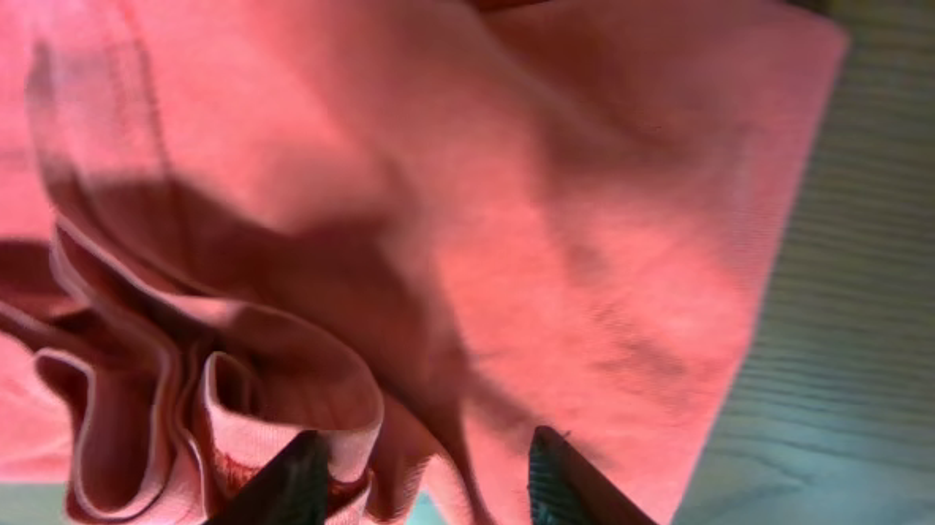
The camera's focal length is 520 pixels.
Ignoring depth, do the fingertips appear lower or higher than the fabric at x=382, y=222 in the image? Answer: lower
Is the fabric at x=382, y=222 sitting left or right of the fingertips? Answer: left
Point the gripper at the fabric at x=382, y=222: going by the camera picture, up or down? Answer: up
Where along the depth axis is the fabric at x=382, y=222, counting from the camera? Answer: 14.3 centimetres
